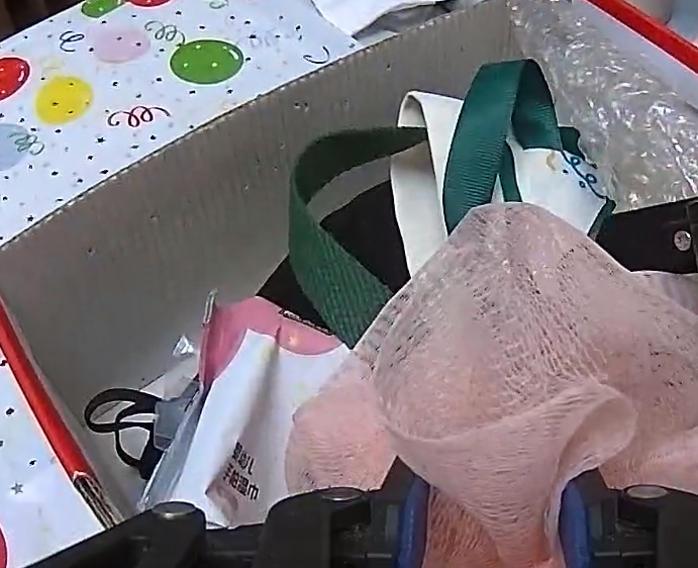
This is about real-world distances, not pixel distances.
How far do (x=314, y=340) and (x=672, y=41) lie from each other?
0.619ft

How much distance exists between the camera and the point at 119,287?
25.6cm

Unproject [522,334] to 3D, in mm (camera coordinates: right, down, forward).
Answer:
(31, 9, 133)

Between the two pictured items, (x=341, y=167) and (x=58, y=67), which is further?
(x=58, y=67)

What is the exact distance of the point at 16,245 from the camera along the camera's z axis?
218 mm

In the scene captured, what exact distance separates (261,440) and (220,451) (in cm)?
1.2

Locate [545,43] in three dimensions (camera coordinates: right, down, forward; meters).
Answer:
(0.084, -0.106, 0.313)

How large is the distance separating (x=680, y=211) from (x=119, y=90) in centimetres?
35.7

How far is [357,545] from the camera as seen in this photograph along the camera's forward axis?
0.093 meters

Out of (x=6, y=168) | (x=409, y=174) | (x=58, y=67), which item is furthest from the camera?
(x=58, y=67)

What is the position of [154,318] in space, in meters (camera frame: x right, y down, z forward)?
(-0.073, 0.013, 0.275)

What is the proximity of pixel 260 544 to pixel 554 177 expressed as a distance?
15.2 centimetres

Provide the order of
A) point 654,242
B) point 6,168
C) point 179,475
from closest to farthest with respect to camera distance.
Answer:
point 654,242
point 179,475
point 6,168

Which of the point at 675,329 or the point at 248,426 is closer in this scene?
the point at 675,329

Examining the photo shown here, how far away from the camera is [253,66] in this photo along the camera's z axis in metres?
0.430

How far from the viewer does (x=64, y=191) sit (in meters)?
0.374

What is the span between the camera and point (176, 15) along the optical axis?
466 millimetres

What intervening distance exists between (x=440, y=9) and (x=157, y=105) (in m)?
0.185

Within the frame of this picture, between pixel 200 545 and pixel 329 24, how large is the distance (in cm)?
40.1

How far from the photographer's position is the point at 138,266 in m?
0.256

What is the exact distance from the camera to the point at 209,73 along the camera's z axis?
427mm

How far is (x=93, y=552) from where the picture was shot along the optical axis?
0.082m

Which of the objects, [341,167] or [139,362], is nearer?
[341,167]
